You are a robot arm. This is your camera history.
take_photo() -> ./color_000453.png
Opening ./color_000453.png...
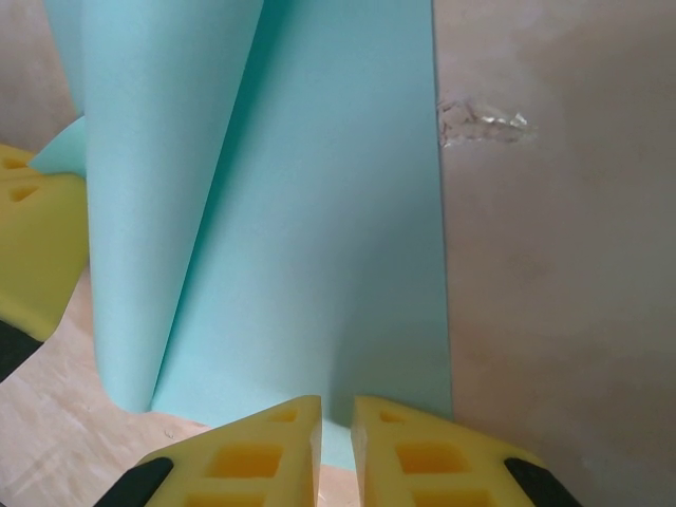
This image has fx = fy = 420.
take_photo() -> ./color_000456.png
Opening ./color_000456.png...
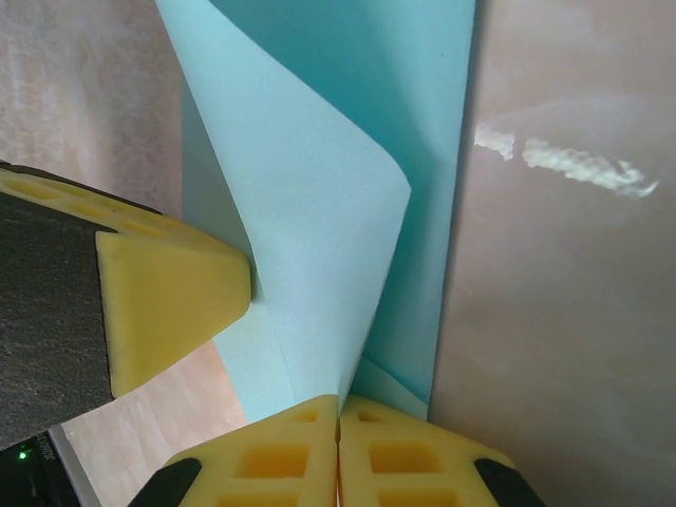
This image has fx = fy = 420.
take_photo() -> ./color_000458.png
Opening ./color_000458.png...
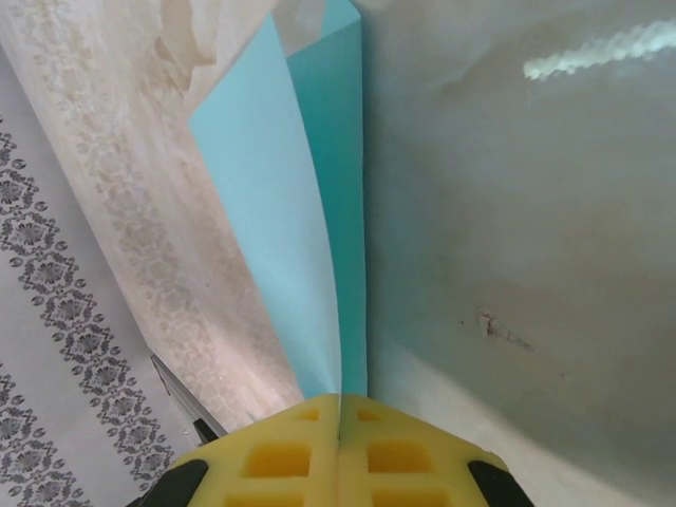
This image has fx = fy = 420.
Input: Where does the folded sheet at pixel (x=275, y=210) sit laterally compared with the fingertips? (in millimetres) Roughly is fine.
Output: 19 millimetres left
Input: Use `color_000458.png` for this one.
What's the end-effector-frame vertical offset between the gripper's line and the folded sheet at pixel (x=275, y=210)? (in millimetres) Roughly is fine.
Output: 32 millimetres up
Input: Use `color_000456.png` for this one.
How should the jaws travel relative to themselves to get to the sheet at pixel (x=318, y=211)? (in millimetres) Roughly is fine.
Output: 5 millimetres left / 43 millimetres up / 15 millimetres forward
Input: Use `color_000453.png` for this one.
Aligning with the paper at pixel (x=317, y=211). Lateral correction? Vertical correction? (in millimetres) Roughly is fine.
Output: 5 millimetres left / 45 millimetres up
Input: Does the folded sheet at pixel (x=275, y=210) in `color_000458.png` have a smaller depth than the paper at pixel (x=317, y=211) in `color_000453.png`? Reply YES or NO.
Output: NO
